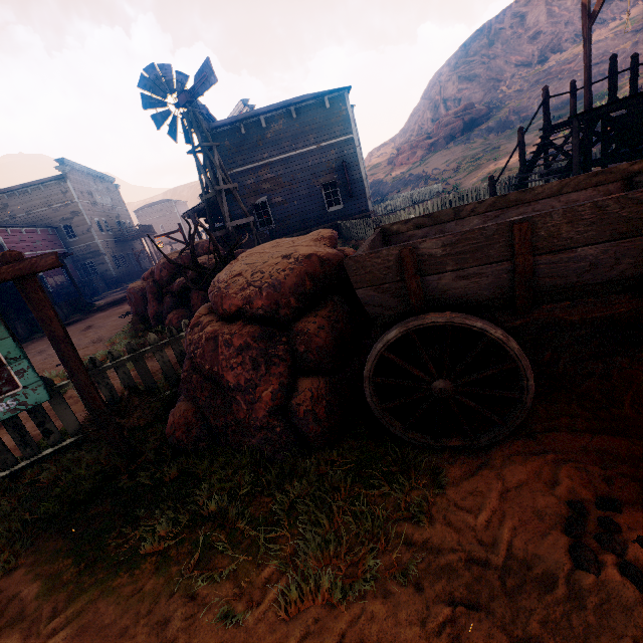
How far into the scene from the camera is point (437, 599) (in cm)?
166

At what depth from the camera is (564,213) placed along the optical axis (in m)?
1.82

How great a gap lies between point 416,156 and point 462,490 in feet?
186

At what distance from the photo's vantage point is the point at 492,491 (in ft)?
6.86

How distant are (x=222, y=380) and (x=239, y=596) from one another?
5.28 ft

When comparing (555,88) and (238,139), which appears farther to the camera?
(555,88)

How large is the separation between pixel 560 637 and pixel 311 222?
18462 mm

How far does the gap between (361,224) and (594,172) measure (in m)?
12.6

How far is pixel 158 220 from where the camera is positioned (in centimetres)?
6438

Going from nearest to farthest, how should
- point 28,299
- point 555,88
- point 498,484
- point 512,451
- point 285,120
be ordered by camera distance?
1. point 498,484
2. point 512,451
3. point 28,299
4. point 285,120
5. point 555,88

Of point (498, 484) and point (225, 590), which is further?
point (498, 484)

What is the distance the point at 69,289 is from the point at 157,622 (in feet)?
104

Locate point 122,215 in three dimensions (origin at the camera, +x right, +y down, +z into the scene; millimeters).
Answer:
(-25879, -13754, 41719)

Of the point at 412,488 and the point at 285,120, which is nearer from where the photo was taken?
the point at 412,488

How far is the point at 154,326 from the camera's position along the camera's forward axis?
356 inches

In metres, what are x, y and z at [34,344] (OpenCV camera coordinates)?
(-12.00, 0.95, 13.45)

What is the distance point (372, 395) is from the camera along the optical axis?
2537mm

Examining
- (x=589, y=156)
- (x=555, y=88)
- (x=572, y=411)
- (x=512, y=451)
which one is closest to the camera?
(x=512, y=451)

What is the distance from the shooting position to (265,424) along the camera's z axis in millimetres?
2932

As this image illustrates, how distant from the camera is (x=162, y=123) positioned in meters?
11.9

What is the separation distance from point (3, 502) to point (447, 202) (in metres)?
15.7

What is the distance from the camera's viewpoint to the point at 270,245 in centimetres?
366

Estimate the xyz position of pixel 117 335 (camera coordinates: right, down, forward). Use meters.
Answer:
(-6.30, 0.42, 9.91)
